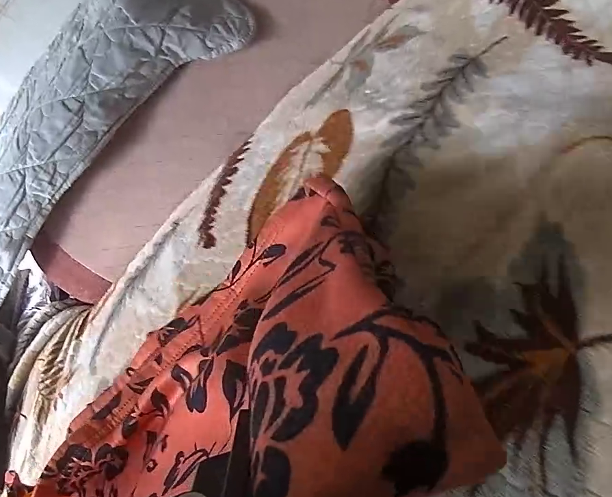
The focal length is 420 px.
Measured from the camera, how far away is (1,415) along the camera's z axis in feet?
1.843

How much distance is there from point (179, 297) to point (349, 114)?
23.9 cm

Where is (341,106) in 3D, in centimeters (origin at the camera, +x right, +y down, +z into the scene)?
(3.6, -14.0, 39.6)

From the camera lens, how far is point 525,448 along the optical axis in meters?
0.136

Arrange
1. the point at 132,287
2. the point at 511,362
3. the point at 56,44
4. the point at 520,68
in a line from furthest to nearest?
the point at 56,44
the point at 132,287
the point at 520,68
the point at 511,362

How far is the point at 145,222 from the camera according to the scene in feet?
2.000

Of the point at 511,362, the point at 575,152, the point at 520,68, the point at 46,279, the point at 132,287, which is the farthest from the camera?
the point at 46,279

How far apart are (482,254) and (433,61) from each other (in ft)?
0.723

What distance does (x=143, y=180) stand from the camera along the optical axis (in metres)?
0.581

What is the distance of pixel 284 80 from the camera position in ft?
1.807

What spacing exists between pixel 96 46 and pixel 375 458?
0.570 m

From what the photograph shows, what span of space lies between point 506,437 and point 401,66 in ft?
1.112

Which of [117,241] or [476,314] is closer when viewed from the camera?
[476,314]

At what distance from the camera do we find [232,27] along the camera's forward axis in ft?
1.611

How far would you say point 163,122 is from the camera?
1.799 ft

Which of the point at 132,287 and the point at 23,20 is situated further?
the point at 23,20

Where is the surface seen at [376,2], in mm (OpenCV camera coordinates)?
(105, -356, 524)

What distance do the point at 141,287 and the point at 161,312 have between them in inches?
3.91

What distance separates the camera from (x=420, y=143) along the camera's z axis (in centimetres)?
28.5

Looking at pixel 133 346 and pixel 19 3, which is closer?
pixel 133 346

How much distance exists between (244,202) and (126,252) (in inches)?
11.77

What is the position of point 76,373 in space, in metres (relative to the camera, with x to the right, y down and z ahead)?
(-0.316, 0.165, 0.498)

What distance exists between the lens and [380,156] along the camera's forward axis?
313mm
